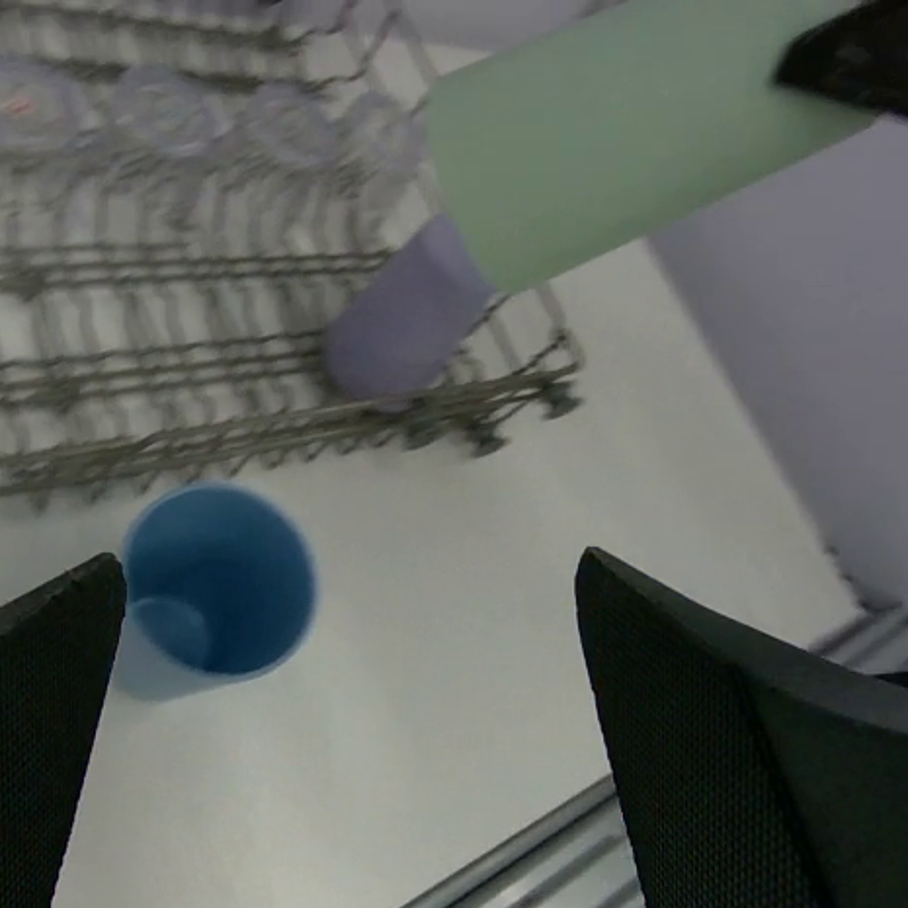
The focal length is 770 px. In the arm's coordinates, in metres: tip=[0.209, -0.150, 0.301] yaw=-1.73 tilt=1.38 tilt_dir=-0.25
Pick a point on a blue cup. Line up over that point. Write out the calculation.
Blue cup: pixel (215, 588)
Going straight down, the gripper lands at: (108, 756)
Error right in the image ≈ 0.038 m
Error up in the image ≈ 0.082 m
Image right, in the arm's axes = (cos(yaw), sin(yaw)) = (cos(-1.73), sin(-1.73)) = (-0.159, -0.987)
Image up, in the arm's axes = (-sin(yaw), cos(yaw)) = (0.987, -0.159)
Move = error right × image right + error up × image up = 0.038 × (-0.159, -0.987) + 0.082 × (0.987, -0.159) = (0.075, -0.051) m
New position = tip + move = (0.209, -0.150) + (0.075, -0.051) = (0.284, -0.201) m
Distance to move = √(0.075² + (-0.051)²) = 0.091 m
Lined up to begin with (within 0.02 m)? 0.091 ≥ 0.02, so no
